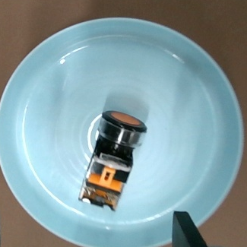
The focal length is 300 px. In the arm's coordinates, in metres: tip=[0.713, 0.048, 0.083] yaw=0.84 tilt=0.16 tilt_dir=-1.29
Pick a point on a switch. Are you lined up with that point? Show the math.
Switch: at (114, 159)
Going straight down, the gripper lands at: (96, 186)
Gap right in the picture ≈ 0.013 m
Gap up in the picture ≈ 0.021 m
Picture right, in the arm's axes = (cos(yaw), sin(yaw)) = (cos(0.84), sin(0.84)) = (0.667, 0.745)
Picture up, in the arm's axes = (-sin(yaw), cos(yaw)) = (-0.745, 0.667)
Move = gap right × picture right + gap up × picture up = 0.013 × (0.667, 0.745) + 0.021 × (-0.745, 0.667) = (-0.007, 0.024) m
Target = tip + move = (0.713, 0.048) + (-0.007, 0.024) = (0.706, 0.072) m
Length of the move = √((-0.007)² + 0.024²) = 0.025 m
Lined up (within 0.02 m)? 0.025 ≥ 0.02, so no
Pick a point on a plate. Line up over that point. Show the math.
Plate: at (35, 83)
Going straight down, the gripper lands at: (96, 186)
Gap right in the picture ≈ -0.048 m
Gap up in the picture ≈ 0.073 m
Picture right, in the arm's axes = (cos(yaw), sin(yaw)) = (cos(0.84), sin(0.84)) = (0.667, 0.745)
Picture up, in the arm's axes = (-sin(yaw), cos(yaw)) = (-0.745, 0.667)
Move = gap right × picture right + gap up × picture up = -0.048 × (0.667, 0.745) + 0.073 × (-0.745, 0.667) = (-0.086, 0.013) m
Target = tip + move = (0.713, 0.048) + (-0.086, 0.013) = (0.627, 0.061) m
Length of the move = √((-0.086)² + 0.013²) = 0.087 m
Lined up before the move (within 0.02 m)? 0.087 ≥ 0.02, so no
